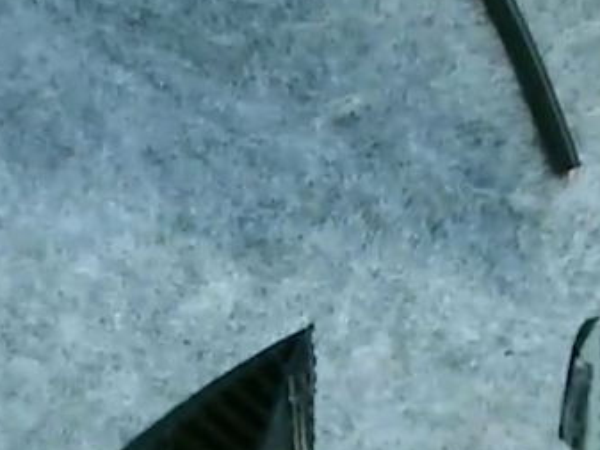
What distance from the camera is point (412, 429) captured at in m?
0.14

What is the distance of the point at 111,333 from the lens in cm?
14.1

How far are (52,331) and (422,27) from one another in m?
0.08

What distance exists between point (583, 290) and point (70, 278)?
8.8cm

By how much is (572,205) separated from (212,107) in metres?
0.06

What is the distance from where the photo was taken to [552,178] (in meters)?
0.13

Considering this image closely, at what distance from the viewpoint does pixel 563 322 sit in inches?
5.32

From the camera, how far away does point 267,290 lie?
0.454 feet

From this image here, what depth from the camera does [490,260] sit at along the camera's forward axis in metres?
0.14

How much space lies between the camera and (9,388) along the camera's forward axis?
0.469 feet

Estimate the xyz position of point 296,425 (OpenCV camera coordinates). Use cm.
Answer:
(-0.1, 3.0, 11.8)

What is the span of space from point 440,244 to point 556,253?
2.0cm

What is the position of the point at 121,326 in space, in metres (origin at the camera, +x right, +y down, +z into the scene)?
(-0.031, 0.018, 0.141)

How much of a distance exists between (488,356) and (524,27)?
0.06 m

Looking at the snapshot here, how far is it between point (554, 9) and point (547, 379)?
0.06 m

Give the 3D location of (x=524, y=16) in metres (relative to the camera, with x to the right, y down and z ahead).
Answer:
(0.037, -0.034, 0.132)

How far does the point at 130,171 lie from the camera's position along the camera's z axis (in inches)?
5.46

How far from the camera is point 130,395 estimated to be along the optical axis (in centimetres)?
14.2
